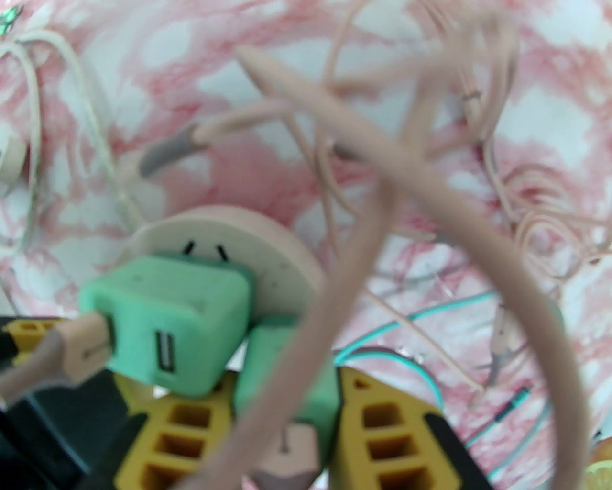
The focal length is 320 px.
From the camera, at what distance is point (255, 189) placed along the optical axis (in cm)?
14.1

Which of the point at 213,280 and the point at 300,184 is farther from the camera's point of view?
the point at 300,184

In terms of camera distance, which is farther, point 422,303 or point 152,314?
point 422,303

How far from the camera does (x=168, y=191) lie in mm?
142

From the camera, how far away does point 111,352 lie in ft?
0.236

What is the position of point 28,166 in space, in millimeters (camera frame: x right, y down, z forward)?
(-162, -41, 142)

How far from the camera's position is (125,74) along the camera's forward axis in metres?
0.133

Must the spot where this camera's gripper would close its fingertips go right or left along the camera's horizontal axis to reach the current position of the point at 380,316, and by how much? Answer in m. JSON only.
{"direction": "right", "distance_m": 0.043}

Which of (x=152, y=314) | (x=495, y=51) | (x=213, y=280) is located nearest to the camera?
(x=152, y=314)

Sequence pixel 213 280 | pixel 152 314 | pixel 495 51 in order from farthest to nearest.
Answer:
pixel 495 51 > pixel 213 280 > pixel 152 314

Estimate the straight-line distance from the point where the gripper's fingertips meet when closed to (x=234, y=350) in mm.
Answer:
22

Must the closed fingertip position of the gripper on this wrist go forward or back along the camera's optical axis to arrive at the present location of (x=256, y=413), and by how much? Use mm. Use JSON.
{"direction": "back", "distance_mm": 26}

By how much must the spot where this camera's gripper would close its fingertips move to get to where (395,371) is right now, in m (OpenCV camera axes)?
(0.056, 0.026, 0.063)

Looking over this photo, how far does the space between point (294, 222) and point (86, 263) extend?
0.385 feet

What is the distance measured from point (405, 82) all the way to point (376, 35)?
1.08 inches

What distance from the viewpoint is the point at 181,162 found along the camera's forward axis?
0.139 m

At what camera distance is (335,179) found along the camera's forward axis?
0.454 ft

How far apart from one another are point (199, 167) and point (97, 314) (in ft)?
0.286

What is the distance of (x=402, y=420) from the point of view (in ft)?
0.190

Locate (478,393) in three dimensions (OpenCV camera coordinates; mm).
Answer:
(124, 104, 155)

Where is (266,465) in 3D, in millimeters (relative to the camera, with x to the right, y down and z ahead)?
(-4, 49, 52)

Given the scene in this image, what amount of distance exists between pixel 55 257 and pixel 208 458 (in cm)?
16.4

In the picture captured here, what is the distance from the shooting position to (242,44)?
12.9 centimetres

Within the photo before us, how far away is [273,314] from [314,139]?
0.076 m

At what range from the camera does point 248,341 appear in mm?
93

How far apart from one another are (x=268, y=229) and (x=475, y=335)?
0.131 metres

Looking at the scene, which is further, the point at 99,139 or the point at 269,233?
the point at 99,139
